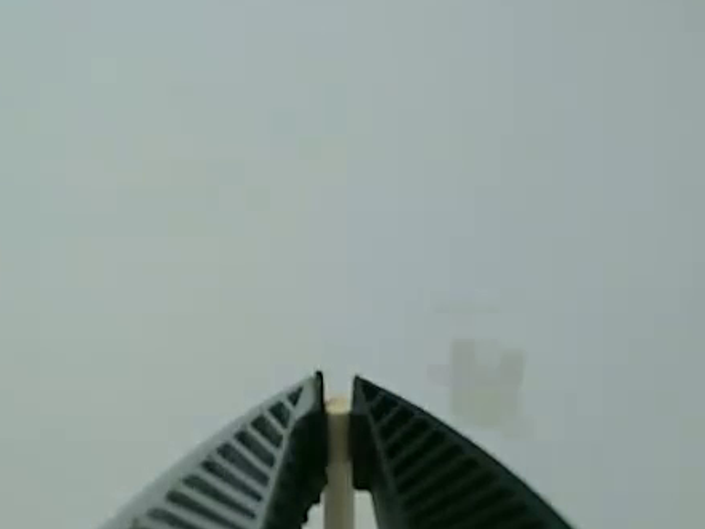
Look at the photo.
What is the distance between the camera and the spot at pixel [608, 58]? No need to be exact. 40 centimetres
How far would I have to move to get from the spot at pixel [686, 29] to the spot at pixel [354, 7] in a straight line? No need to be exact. 19 centimetres
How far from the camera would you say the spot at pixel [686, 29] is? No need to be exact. 40 centimetres
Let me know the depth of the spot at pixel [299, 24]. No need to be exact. 39 centimetres
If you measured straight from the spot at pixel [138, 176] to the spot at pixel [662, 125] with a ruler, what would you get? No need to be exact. 29 centimetres
